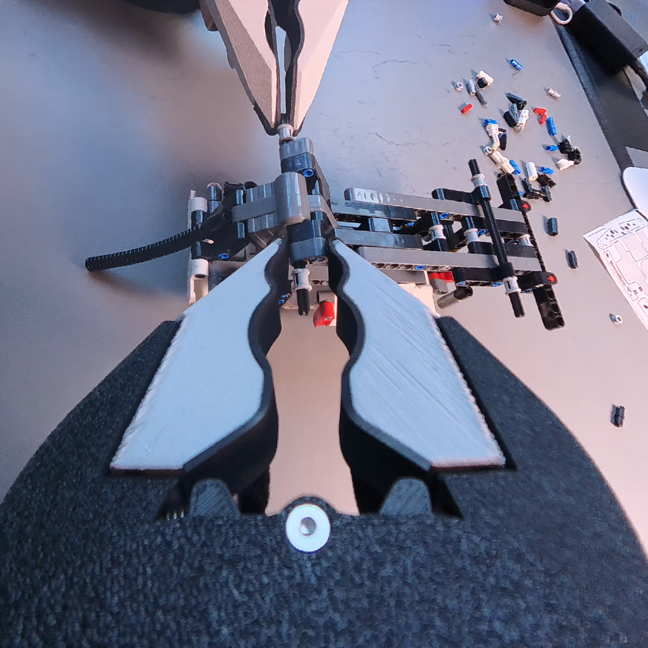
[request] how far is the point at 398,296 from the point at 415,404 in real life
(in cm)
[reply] 3.6 cm
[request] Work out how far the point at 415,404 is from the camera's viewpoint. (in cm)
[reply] 7.6 cm
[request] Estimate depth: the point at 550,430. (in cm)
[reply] 7.3 cm
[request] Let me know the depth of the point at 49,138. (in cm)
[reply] 20.3 cm
